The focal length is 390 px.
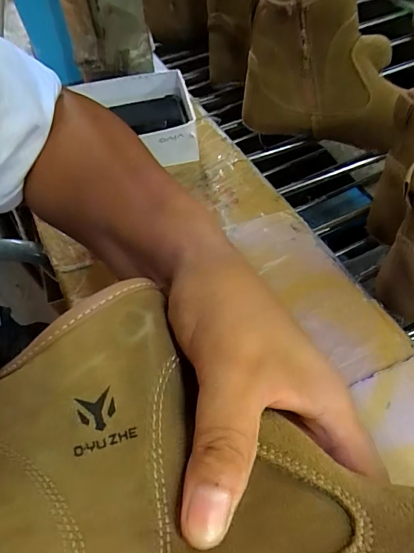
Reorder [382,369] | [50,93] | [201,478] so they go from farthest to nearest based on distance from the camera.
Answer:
[382,369]
[50,93]
[201,478]

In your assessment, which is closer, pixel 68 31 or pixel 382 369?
pixel 382 369

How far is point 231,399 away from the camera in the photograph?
125 mm

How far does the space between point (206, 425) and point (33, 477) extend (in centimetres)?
6.9

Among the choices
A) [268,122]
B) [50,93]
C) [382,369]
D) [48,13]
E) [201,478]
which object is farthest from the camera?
[268,122]

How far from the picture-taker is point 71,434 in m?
0.14

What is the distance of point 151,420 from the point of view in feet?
0.45

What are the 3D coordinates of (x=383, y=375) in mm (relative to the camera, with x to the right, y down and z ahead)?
(133, 74, 286)

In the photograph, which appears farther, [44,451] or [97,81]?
[97,81]

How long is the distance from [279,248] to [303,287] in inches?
1.77

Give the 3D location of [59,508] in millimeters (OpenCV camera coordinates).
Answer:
(-50, 79, 130)

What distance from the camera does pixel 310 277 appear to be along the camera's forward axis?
1.130 ft

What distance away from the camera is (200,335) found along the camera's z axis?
0.450ft

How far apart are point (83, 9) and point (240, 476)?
1.489 ft

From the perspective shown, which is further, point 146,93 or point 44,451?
point 146,93

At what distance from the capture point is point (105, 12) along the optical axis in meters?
0.40

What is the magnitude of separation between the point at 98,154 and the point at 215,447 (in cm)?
19.3

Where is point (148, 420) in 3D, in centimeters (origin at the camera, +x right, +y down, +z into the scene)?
(-2.1, 5.1, 13.5)

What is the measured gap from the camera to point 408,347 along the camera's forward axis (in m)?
0.30

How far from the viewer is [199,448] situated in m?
0.12

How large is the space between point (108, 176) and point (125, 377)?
138 millimetres

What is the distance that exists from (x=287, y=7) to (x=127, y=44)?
6.65 inches

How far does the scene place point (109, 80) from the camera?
44.0cm
